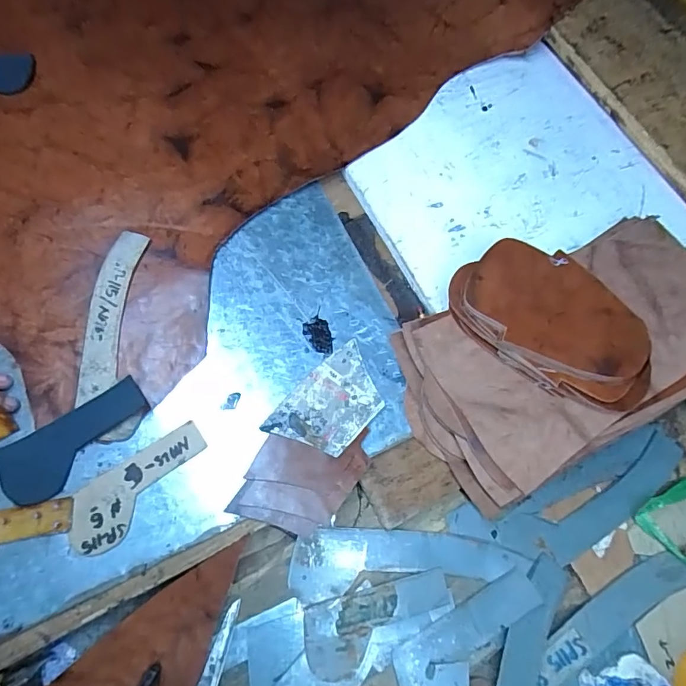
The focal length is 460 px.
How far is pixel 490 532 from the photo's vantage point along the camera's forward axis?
42.2 centimetres

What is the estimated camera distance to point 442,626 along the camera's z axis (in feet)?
1.284

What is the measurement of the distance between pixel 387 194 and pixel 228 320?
0.725 feet

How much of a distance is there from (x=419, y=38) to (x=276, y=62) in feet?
0.605

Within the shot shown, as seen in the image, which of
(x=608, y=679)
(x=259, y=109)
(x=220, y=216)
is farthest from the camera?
(x=259, y=109)

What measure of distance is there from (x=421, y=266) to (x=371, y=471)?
0.698ft

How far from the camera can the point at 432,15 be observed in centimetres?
60.9

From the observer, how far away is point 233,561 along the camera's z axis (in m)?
0.384

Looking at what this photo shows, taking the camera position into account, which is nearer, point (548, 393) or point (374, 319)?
point (548, 393)

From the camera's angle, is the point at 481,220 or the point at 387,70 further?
the point at 387,70

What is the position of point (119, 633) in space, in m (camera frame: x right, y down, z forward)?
(-0.176, 0.229, 0.361)

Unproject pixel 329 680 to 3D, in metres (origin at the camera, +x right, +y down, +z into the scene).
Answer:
(-0.011, 0.272, 0.369)

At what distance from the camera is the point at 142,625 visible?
1.198 feet

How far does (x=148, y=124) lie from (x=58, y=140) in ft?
0.317

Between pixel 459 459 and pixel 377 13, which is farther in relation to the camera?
pixel 377 13

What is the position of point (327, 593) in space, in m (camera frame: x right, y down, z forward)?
(-0.014, 0.216, 0.394)

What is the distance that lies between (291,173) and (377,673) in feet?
1.616

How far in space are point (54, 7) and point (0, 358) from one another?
46.8 centimetres

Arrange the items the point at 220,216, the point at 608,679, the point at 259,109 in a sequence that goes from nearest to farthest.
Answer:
the point at 608,679
the point at 220,216
the point at 259,109

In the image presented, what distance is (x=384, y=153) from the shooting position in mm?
526

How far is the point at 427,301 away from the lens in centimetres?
46.3

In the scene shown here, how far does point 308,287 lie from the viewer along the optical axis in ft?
1.566

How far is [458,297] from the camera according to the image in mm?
403
